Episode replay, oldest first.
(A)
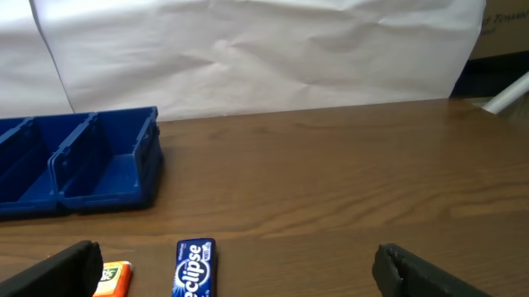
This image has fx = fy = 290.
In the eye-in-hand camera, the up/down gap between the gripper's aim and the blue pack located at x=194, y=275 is one hundred thirty-eight millimetres down.
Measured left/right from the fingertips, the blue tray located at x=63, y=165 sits two hundred twenty millimetres left.
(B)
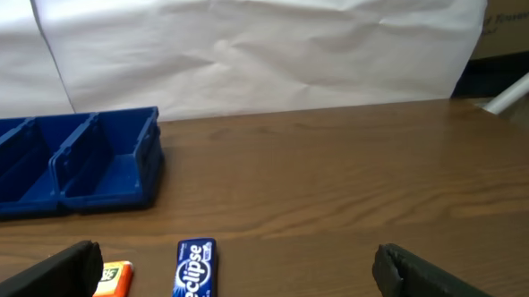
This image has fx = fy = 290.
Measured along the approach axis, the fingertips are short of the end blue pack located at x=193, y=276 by ninety-seven millimetres.
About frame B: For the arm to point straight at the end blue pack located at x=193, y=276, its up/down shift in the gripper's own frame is one hundred thirty-eight millimetres down.
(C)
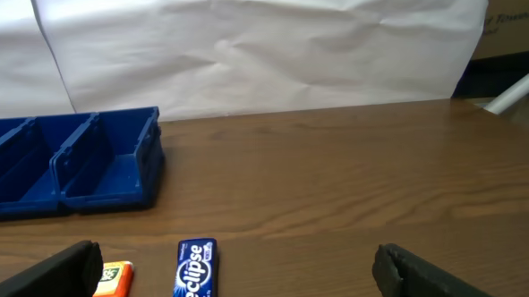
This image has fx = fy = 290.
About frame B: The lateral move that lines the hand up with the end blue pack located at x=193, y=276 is forty-three millimetres left.
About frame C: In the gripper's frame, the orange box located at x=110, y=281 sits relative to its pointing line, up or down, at one hundred fifty-two millimetres down.
